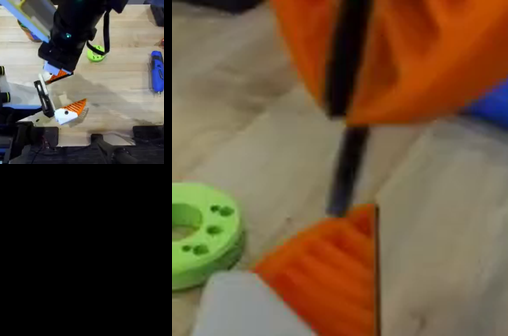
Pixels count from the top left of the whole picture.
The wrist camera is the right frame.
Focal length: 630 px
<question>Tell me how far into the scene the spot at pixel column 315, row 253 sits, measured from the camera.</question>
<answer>174 mm.</answer>
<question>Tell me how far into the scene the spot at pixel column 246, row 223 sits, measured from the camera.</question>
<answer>442 mm.</answer>
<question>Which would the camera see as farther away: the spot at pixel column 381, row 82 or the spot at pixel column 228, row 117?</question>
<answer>The spot at pixel column 228, row 117.</answer>
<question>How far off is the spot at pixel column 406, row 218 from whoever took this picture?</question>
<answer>451 mm.</answer>
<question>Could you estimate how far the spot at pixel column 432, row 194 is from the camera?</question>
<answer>475 mm.</answer>
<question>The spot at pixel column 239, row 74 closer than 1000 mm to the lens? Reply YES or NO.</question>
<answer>YES.</answer>
